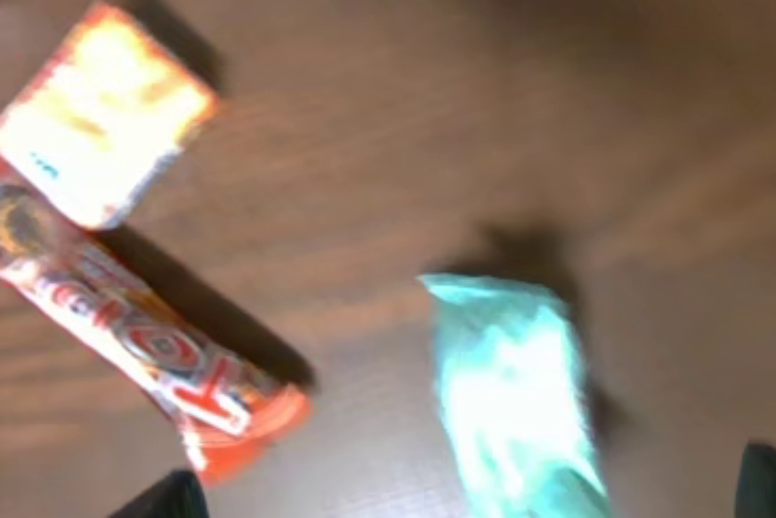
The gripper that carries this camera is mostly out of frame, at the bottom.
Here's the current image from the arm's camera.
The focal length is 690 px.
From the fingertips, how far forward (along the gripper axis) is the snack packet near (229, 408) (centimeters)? Around 13.7 cm to go.
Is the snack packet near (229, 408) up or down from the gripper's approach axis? In the gripper frame, pointing straight at the snack packet near (229, 408) requires the gripper to move down.
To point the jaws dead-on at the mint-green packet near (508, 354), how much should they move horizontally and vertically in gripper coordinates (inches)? It's 0.7 in to the right and 2.4 in down in the gripper's frame.
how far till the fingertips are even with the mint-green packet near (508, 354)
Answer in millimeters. Around 135 mm to go.
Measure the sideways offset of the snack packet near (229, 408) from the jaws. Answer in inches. About 3.3 in to the left.
